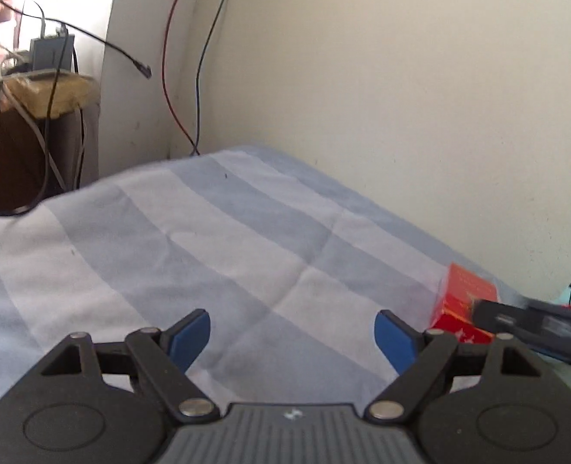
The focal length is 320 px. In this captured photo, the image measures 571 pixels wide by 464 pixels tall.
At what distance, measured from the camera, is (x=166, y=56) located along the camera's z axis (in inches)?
14.97

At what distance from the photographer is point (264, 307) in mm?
192

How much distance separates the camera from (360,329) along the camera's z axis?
7.73 inches

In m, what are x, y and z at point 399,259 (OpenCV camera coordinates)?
(0.103, 0.024, 0.279)

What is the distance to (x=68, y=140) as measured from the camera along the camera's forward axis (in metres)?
0.329

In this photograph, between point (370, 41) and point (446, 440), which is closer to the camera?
point (446, 440)

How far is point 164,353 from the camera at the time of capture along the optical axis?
81mm

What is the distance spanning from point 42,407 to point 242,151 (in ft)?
1.171

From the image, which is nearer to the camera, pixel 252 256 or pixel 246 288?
pixel 246 288

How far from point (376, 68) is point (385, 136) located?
2.97 inches

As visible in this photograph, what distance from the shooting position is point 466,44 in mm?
242

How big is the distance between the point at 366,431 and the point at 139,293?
15.7 cm

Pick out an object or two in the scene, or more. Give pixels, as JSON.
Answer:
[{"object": "red box", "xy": [465, 307]}]

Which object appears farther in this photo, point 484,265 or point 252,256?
point 484,265

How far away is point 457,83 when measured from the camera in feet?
0.869

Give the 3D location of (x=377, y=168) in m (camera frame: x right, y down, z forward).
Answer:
(0.104, -0.072, 0.348)

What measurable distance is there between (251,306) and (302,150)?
24.3cm

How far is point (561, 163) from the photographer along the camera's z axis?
9.31 inches
